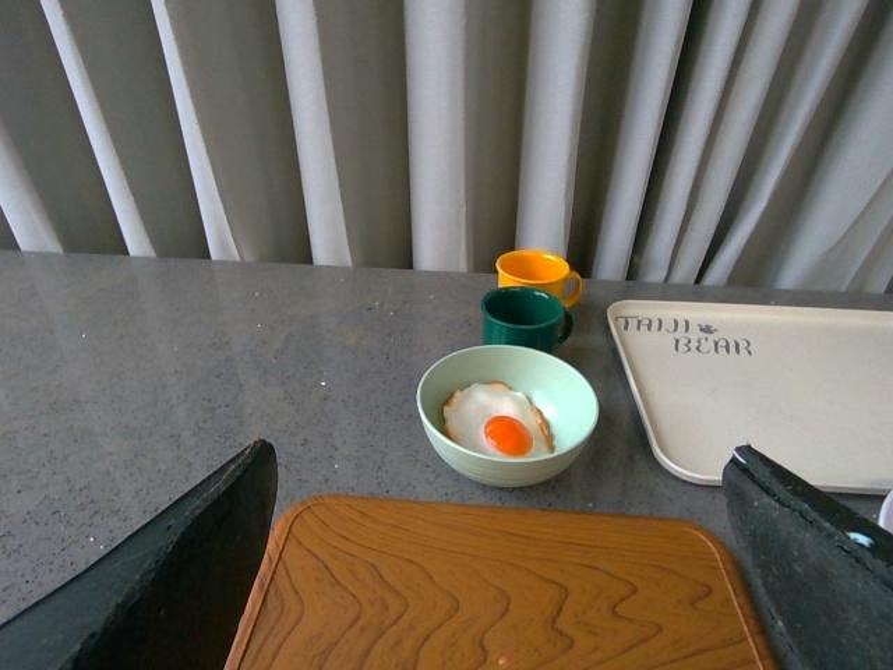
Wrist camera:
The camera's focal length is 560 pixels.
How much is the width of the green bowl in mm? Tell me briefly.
123 mm, roughly.
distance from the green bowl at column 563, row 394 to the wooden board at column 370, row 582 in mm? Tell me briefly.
Estimated: 200 mm.
